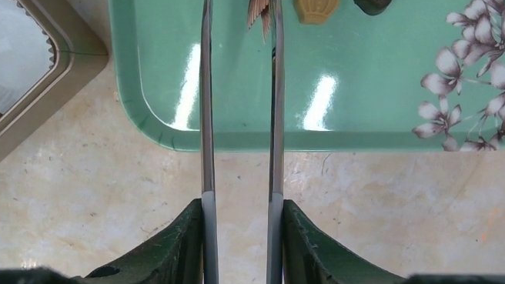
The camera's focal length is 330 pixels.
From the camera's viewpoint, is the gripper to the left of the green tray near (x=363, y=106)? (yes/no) yes
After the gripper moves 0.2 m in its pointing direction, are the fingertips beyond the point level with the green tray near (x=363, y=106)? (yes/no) yes
